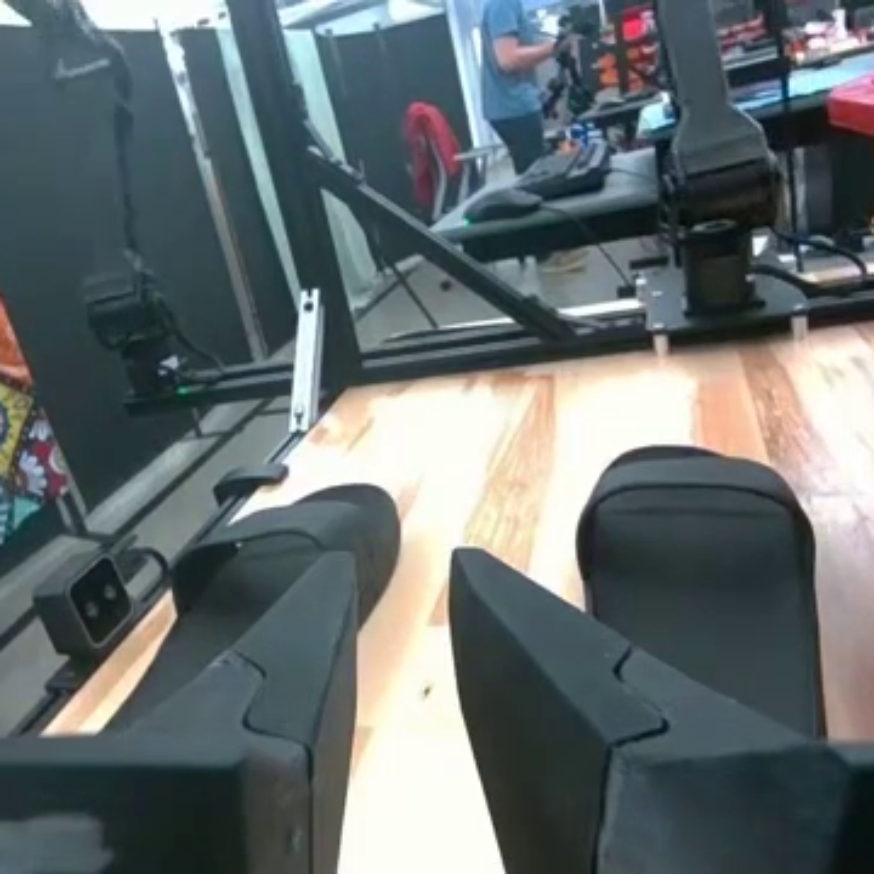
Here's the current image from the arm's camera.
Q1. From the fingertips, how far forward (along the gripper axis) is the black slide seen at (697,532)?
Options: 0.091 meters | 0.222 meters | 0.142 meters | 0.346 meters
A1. 0.222 meters

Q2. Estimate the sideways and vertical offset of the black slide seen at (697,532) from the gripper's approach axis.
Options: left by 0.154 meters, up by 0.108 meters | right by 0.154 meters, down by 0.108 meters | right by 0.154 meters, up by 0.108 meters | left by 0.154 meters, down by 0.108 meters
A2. right by 0.154 meters, down by 0.108 meters

